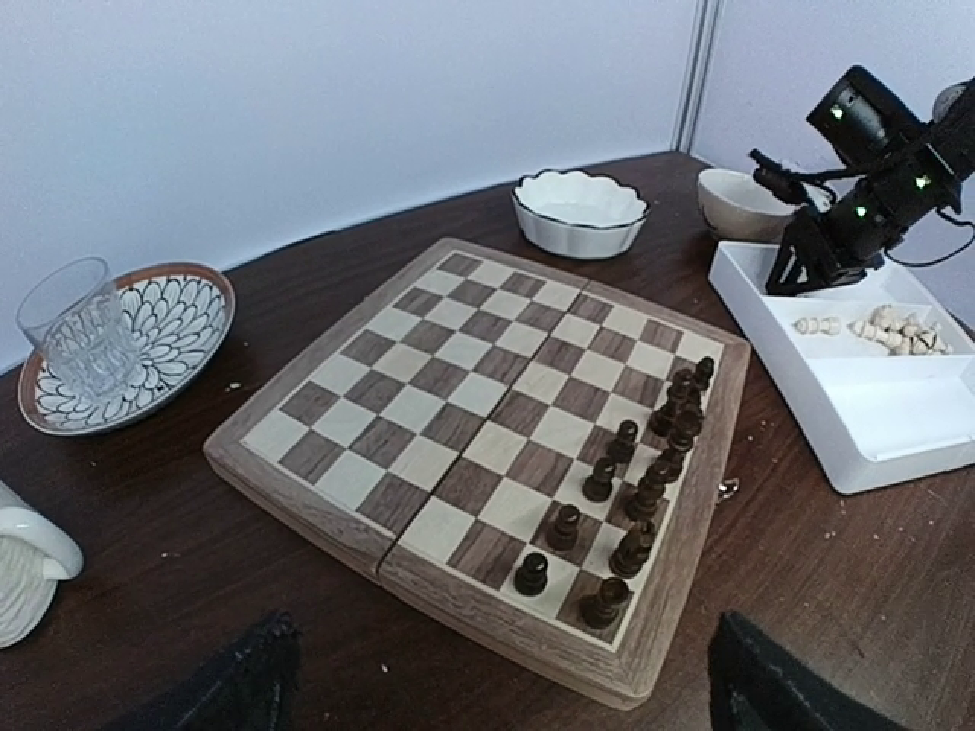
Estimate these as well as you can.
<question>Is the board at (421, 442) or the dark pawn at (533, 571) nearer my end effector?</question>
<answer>dark pawn</answer>
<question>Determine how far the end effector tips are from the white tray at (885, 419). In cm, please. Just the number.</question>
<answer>41.4</answer>
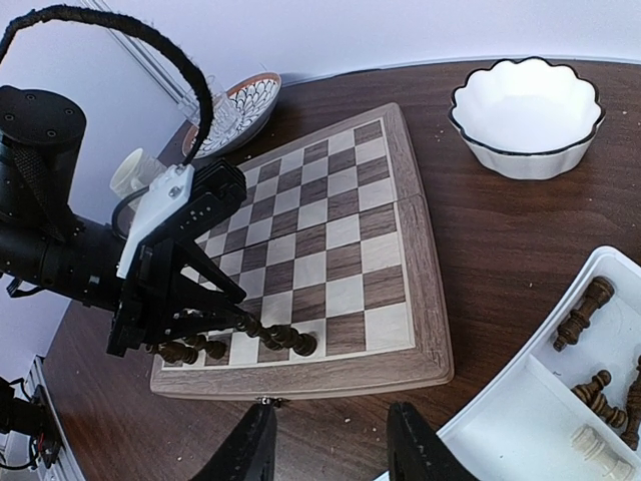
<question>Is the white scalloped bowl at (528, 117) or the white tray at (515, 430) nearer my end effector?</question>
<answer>white tray</answer>
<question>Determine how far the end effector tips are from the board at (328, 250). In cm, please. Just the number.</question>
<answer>19.4</answer>
